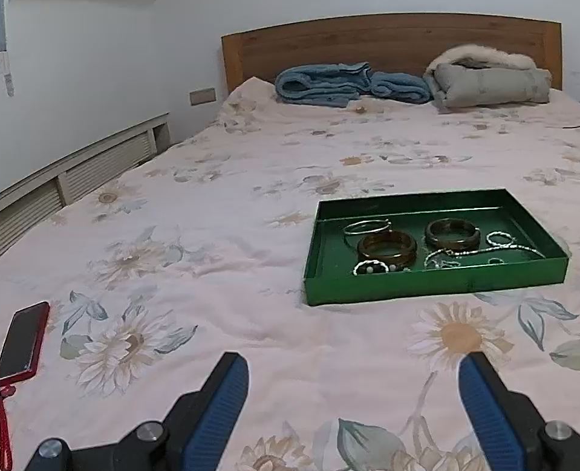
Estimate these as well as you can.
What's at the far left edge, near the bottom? A phone in a red case
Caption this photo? Jewelry laid out on a bed
Tell me the distance between the camera and the spot at (364, 466). (Unit: cm) Digits only. 21.6
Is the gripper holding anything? No, the gripper is open and empty.
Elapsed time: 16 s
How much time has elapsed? 16 seconds
